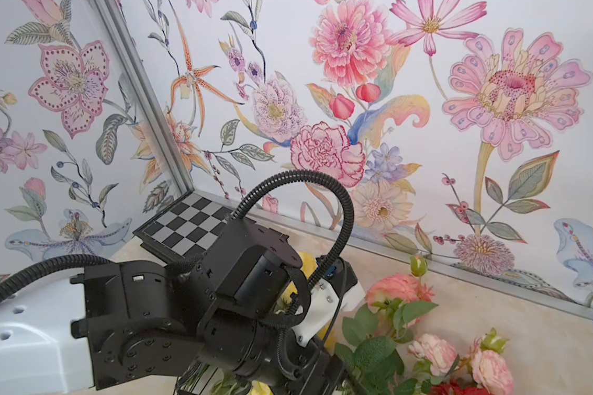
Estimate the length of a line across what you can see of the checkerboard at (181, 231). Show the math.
True size ≈ 17.2 cm
Edge pixels: (152, 253), (220, 204)
Size in the image = √((220 − 152)² + (253 − 204)²) = 84 px
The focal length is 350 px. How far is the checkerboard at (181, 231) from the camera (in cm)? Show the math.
Distance = focal length × true size / size in the image = 350 × 17.2 / 84 = 71.7 cm
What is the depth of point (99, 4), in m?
0.674
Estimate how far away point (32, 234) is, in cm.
68.1
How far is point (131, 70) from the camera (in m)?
0.749
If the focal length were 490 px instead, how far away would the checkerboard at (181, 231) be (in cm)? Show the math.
Distance = focal length × true size / size in the image = 490 × 17.2 / 84 = 100.3 cm
